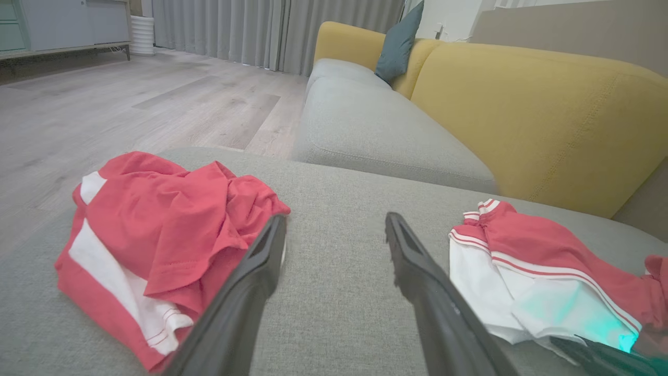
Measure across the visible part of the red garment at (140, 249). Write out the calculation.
True size ≈ 15.9 cm
Edges: (88, 314), (213, 162)
Size in the image = sqrt((213 - 88)^2 + (314 - 162)^2) = 197 px
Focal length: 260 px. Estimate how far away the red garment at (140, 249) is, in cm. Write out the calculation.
Distance from the camera = focal length * true size / size in the image = 260 * 15.9 / 197 = 21.0 cm
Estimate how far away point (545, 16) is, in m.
1.031
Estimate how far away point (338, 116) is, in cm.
75.3
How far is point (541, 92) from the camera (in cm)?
64.4
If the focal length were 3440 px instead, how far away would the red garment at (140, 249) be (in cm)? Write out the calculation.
Distance from the camera = focal length * true size / size in the image = 3440 * 15.9 / 197 = 277.6 cm
